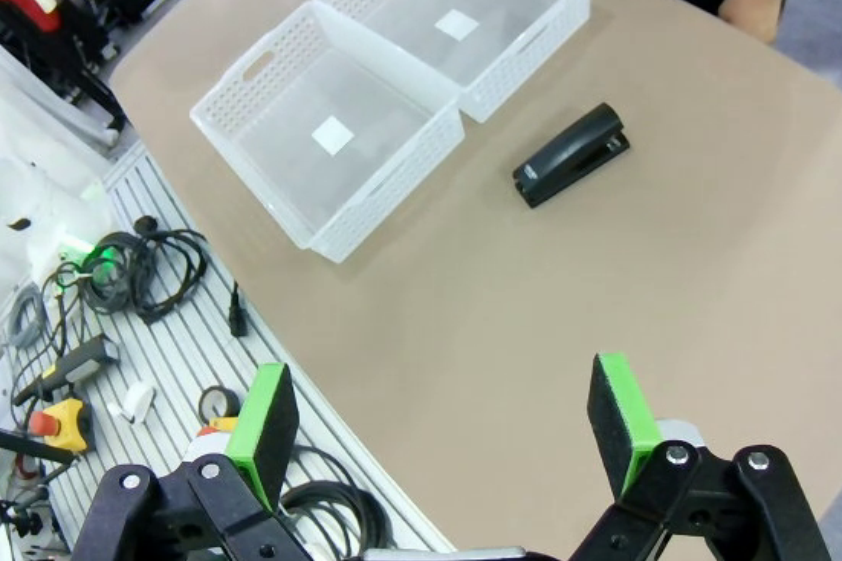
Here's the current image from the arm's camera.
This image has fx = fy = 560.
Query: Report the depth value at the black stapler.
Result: I'd say 493 millimetres.
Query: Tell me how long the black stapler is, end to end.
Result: Maybe 115 millimetres.
